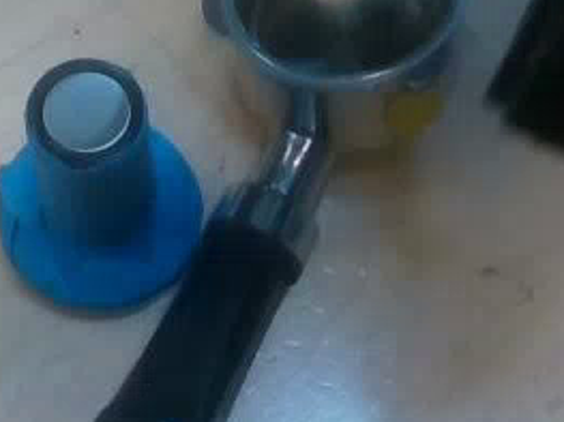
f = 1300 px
Does the gap between the lens and the surface at (88, 270) exceed 0.7 m? Write 1 for yes and 0 for no.
0

How much distance separates the camera from the surface at (301, 322)?
Around 0.326 m.

The surface at (269, 382) is how far from the camera?
Around 0.321 m.

